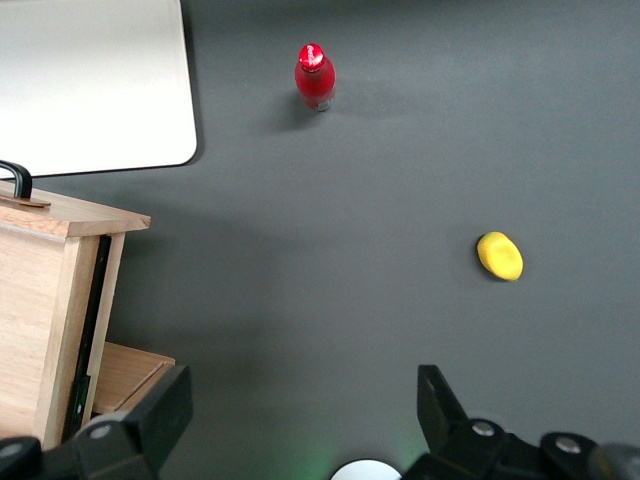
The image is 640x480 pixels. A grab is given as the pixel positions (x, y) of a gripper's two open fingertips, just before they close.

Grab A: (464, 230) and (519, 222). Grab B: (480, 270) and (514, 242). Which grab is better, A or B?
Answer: B

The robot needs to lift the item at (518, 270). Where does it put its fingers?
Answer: [[484, 278], [510, 230]]

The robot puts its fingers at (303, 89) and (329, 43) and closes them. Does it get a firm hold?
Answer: Yes

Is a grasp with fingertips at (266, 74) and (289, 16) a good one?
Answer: No

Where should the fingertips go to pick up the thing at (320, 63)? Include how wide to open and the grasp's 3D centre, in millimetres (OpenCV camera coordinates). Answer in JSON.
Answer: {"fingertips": [[289, 55], [336, 74]], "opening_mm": 60, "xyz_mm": [-14, -207, 451]}

